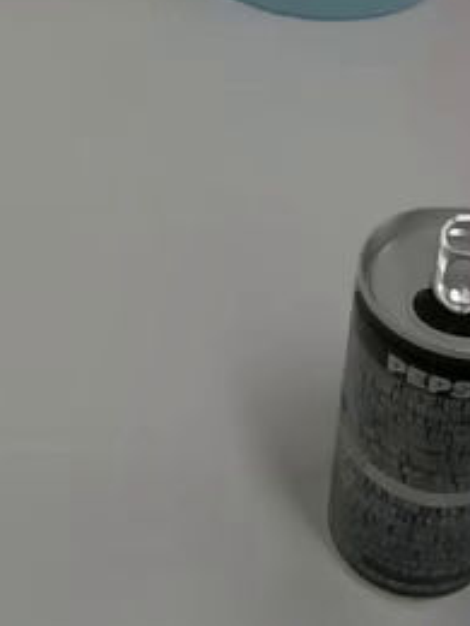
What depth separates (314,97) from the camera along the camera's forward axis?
477 millimetres

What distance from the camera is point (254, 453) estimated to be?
31.5 cm

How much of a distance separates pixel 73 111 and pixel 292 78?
115 millimetres

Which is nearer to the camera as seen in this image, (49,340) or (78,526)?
(78,526)

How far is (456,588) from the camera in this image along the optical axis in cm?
27.8

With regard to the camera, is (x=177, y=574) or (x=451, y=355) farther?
(x=177, y=574)

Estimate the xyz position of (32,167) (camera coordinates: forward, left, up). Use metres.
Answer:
(0.431, 0.090, 0.066)

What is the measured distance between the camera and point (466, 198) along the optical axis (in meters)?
0.409

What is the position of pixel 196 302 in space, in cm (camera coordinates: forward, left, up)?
(36.4, 1.4, 0.5)

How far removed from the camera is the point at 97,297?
14.42 inches

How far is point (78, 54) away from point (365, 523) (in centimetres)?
33.1

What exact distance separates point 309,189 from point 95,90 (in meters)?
0.134

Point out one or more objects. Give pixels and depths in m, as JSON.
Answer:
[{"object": "can", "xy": [451, 400], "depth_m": 0.220}]

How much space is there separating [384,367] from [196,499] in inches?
3.89

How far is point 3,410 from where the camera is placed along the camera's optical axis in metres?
0.327

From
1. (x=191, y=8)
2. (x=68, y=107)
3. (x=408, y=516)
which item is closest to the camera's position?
(x=408, y=516)

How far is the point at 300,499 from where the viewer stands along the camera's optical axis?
30.2 centimetres

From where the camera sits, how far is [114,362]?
1.125 ft
